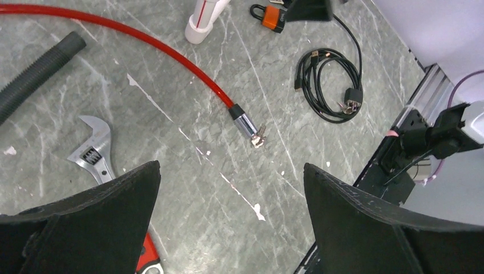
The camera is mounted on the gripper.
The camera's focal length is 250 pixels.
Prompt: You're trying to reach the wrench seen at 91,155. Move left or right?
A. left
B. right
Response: A.

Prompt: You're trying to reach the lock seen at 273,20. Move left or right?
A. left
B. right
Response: B.

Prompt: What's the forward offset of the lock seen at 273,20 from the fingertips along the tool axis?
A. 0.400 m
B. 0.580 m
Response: A.

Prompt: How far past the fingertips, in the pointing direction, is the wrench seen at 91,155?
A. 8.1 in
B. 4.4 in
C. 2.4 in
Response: B.

